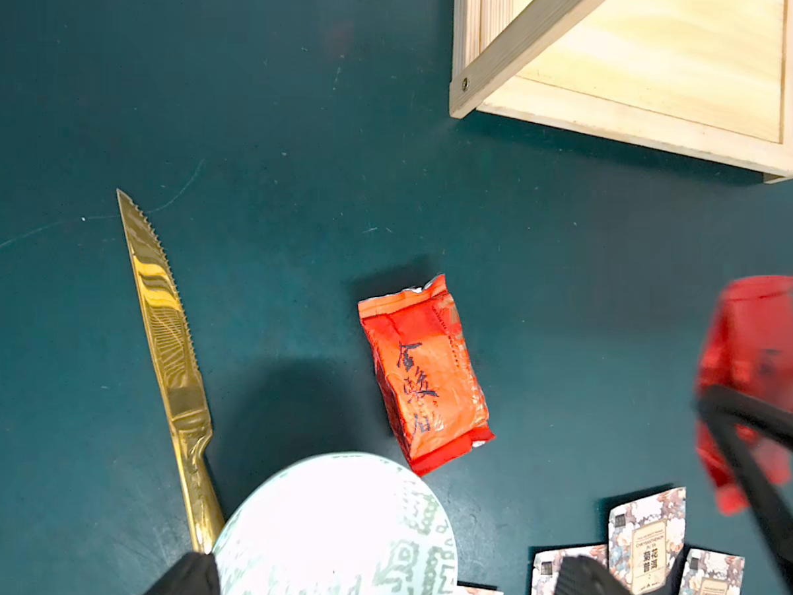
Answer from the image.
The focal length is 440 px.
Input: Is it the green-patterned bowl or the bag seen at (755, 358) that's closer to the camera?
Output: the bag
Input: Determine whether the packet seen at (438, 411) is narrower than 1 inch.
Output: no
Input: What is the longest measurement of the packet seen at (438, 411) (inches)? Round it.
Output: 4 inches
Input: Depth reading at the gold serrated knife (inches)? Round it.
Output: 9 inches
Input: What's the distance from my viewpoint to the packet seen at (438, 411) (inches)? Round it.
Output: 10 inches
